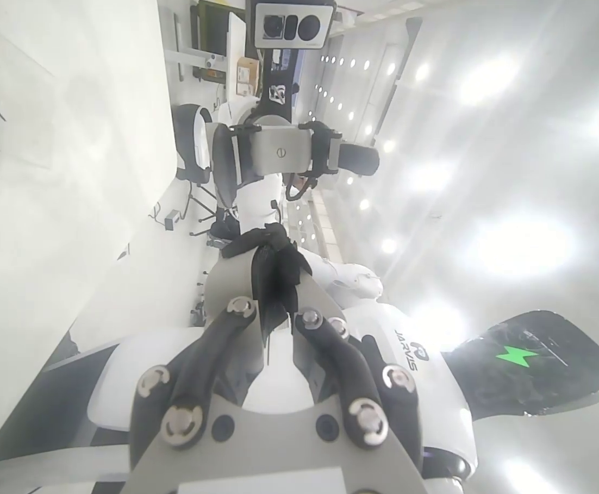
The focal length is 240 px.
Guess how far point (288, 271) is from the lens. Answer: Around 12.0 cm.
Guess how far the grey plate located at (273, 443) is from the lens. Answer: Around 5.3 cm.
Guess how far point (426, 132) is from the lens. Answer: Around 516.1 cm.
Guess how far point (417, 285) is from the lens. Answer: Around 519.0 cm.
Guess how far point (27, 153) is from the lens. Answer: Around 24.7 cm.
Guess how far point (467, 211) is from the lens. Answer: Around 446.2 cm.
